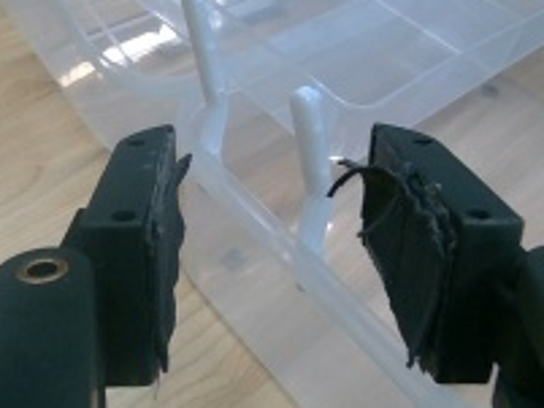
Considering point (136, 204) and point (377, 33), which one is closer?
point (136, 204)

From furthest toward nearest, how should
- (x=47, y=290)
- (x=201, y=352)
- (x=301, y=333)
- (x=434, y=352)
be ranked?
(x=201, y=352) → (x=301, y=333) → (x=434, y=352) → (x=47, y=290)

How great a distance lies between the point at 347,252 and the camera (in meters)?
0.33

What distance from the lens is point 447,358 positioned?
0.09 m

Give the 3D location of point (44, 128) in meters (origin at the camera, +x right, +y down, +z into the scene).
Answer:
(-0.144, -0.048, 0.359)

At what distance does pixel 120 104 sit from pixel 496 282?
246 millimetres

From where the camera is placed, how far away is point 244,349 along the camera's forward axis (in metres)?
0.29

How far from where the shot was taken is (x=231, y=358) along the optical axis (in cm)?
28.5

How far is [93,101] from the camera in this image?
31.0cm

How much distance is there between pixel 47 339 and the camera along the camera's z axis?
0.201 ft

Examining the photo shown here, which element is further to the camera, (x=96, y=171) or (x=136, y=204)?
(x=96, y=171)

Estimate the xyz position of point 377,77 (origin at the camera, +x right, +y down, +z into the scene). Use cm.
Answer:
(4.5, -5.6, 25.8)

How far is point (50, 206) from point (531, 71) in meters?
0.38

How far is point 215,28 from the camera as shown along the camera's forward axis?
0.23 meters

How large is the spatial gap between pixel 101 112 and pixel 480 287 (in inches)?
10.39

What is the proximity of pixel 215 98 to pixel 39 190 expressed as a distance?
0.15 metres

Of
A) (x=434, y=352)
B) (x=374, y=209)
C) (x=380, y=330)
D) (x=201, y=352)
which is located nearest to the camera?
(x=434, y=352)

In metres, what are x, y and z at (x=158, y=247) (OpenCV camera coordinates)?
(-0.017, 0.006, 0.085)

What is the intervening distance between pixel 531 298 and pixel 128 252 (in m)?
0.05

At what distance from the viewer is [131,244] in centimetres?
7.9

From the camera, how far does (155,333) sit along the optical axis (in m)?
0.08

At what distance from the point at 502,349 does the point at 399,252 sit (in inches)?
0.90
